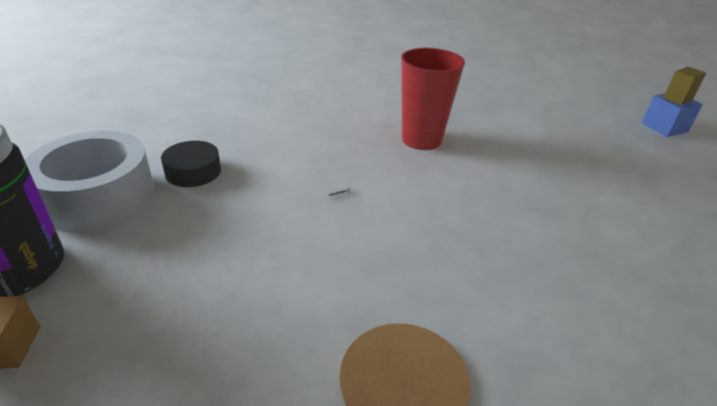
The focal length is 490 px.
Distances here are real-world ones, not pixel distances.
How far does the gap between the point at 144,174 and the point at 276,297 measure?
191 mm

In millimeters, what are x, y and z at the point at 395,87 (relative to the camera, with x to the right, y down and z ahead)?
(56, -175, 737)

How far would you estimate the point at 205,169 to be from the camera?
0.511 m

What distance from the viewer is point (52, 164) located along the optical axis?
47.5cm

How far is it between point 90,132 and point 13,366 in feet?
0.826

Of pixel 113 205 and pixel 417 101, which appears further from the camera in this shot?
pixel 417 101

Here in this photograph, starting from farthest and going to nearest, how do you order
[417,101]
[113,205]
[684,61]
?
1. [684,61]
2. [417,101]
3. [113,205]

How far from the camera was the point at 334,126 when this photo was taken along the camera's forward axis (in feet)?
2.075

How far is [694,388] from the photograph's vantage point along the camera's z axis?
1.141ft

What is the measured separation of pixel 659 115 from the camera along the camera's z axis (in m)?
0.650

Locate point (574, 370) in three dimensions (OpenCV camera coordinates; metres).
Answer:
(0.158, 0.122, 0.356)

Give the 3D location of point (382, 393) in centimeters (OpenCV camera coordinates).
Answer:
(1.6, 13.0, 33.0)

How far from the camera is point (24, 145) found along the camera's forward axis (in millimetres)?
565

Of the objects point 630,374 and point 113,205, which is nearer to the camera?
point 630,374

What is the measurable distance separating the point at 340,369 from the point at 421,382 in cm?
5.8

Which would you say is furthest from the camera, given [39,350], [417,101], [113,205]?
[417,101]

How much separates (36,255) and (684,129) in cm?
75.6

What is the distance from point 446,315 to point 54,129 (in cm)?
52.2

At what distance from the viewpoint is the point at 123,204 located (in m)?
0.455

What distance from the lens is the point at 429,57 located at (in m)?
0.582

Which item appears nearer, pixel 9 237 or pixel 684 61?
pixel 9 237

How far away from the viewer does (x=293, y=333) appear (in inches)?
14.60

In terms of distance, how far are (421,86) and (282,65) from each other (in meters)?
0.329
